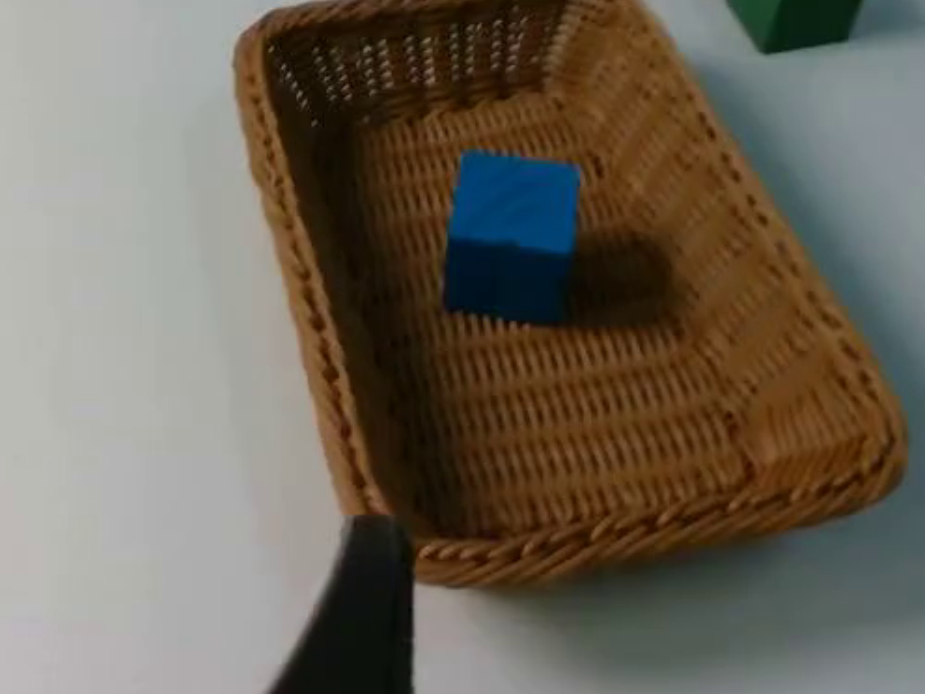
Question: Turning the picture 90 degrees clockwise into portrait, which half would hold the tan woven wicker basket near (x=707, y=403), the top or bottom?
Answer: bottom

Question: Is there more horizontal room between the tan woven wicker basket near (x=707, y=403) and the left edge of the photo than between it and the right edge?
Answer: yes

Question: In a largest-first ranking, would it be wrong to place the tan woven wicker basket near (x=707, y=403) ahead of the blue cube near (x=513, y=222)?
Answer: no

